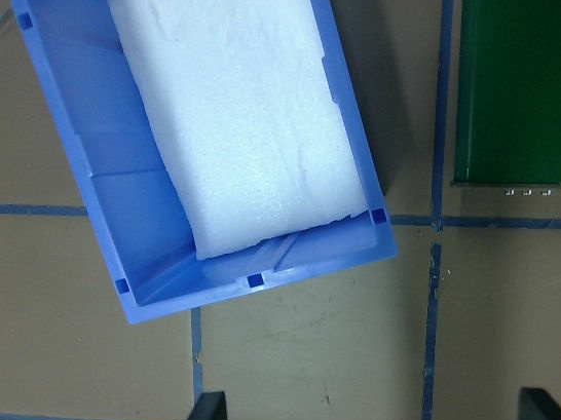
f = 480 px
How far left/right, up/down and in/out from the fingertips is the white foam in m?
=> 0.108 meters left, 0.180 meters up, 0.275 meters forward
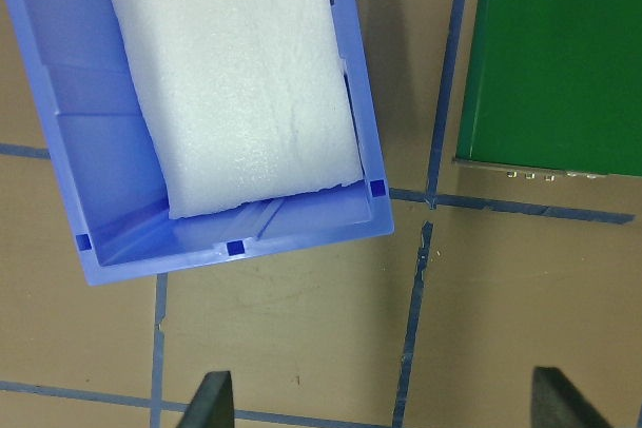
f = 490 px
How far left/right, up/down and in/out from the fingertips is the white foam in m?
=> 0.103 meters left, 0.168 meters up, 0.249 meters forward
